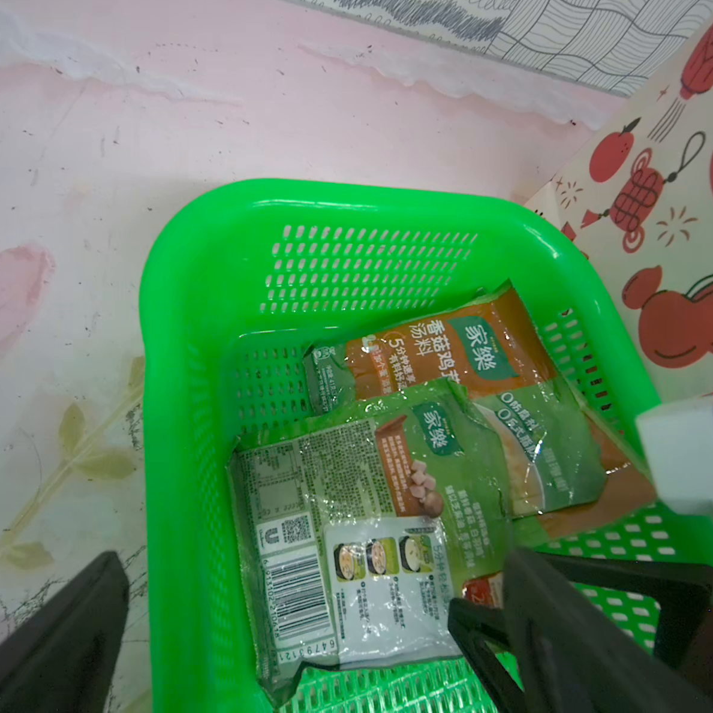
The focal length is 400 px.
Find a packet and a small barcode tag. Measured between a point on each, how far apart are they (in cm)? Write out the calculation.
Packet: at (372, 489), depth ≈ 21.7 cm
Small barcode tag: at (296, 591), depth ≈ 20.6 cm
Offset across the image ≈ 6.1 cm
Depth offset = 21.7 - 20.6 = 1.1 cm
Distance = √(offset across the image² + depth offset²) = √(6.1² + 1.1²) = 6.2 cm
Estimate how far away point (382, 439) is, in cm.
22.4
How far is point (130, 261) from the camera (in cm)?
26.7
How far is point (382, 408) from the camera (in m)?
0.231
